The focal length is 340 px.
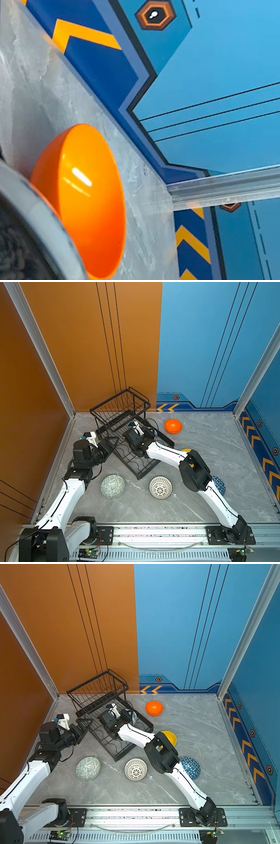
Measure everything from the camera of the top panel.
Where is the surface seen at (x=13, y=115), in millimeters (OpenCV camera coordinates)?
(-110, -19, 275)

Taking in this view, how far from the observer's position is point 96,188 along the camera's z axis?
0.311 metres

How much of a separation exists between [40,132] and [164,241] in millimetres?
370

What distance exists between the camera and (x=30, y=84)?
30.8cm

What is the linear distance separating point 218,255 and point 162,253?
6.90 inches

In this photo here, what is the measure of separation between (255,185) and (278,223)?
0.243ft

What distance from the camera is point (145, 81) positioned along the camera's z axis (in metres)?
0.489

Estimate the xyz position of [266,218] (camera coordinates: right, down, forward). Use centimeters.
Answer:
(24.0, 14.1, 72.4)

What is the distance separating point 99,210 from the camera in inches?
12.25

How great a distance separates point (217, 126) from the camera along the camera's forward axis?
59.7 centimetres

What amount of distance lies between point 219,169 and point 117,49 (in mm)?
388

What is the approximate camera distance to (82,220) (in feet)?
0.985

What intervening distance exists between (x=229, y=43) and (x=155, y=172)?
29.4 centimetres

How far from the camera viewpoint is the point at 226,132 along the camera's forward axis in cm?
61.4

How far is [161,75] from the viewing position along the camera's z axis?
1.577ft

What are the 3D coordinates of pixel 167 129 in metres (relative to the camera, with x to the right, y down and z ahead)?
(0.043, -0.020, 0.598)

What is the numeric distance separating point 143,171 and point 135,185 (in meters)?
0.058

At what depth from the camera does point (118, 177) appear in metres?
0.322
